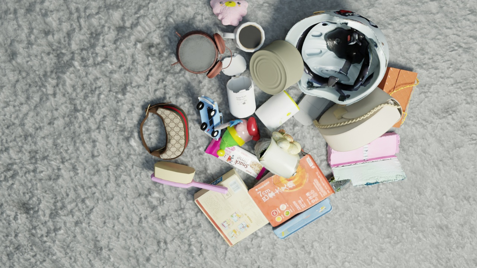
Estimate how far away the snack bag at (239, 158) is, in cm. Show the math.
Opposite edges: (210, 143), (265, 171)
Real size ≈ 19.2 cm
Size in the image = √((265 - 210)² + (171 - 143)²) = 62 px
Focal length ≈ 340 px
Distance from the camera = focal length · real size / size in the image = 340 · 19.2 / 62 = 105.3 cm
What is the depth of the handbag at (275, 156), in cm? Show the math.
Opposite edges: (257, 141), (295, 173)
Real size ≈ 14.4 cm
Size in the image = √((295 - 257)² + (173 - 141)²) = 50 px
Distance from the camera = focal length · real size / size in the image = 340 · 14.4 / 50 = 97.9 cm
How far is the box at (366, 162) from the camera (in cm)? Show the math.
Opposite edges: (328, 162), (399, 151)
Real size ≈ 22.7 cm
Size in the image = √((399 - 328)² + (162 - 151)²) = 72 px
Distance from the camera = focal length · real size / size in the image = 340 · 22.7 / 72 = 107.2 cm
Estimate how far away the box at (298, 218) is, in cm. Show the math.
Opposite edges: (275, 234), (330, 204)
Real size ≈ 20.7 cm
Size in the image = √((330 - 275)² + (234 - 204)²) = 63 px
Distance from the camera = focal length · real size / size in the image = 340 · 20.7 / 63 = 111.7 cm
